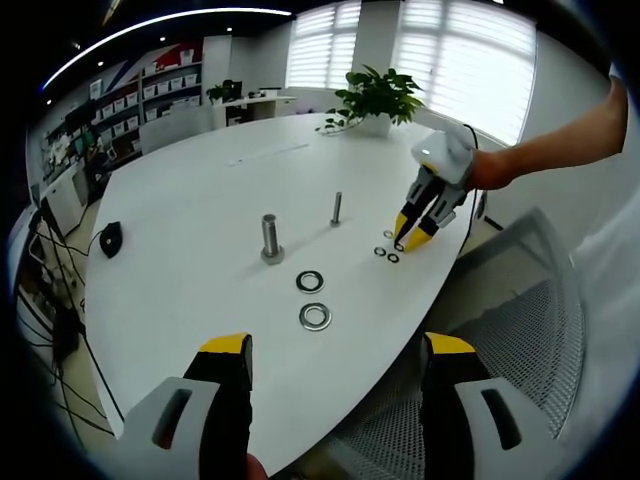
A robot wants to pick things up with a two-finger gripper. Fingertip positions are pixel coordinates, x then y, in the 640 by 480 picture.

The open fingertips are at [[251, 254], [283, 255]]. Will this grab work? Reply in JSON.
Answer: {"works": false, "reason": "misses"}

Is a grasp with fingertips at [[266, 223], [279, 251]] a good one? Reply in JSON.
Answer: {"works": true}

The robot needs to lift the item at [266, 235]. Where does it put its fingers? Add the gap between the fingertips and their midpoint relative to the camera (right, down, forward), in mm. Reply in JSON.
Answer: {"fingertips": [[250, 240], [289, 231]], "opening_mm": 53, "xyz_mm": [-79, -12, 270]}

